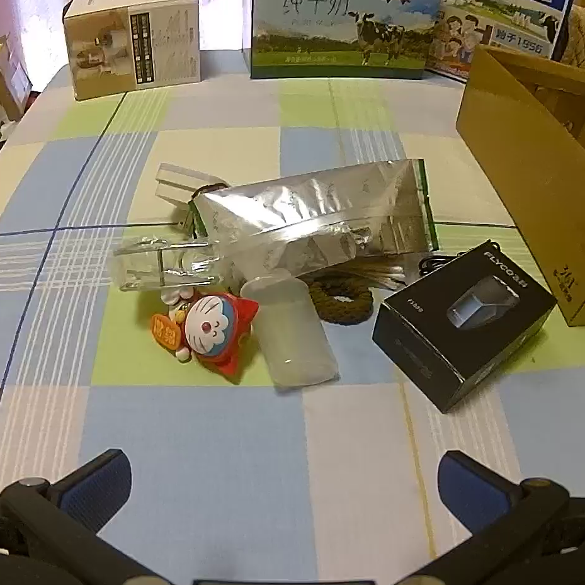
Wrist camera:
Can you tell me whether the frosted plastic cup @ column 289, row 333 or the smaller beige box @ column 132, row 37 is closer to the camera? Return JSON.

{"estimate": "frosted plastic cup"}

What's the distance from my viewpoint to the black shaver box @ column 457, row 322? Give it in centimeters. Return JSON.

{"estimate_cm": 30.1}

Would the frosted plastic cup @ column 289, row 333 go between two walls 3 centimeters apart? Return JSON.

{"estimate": false}

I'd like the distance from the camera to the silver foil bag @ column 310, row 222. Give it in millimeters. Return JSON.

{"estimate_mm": 337}

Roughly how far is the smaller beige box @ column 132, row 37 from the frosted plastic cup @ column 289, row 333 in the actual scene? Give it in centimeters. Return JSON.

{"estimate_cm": 47.8}

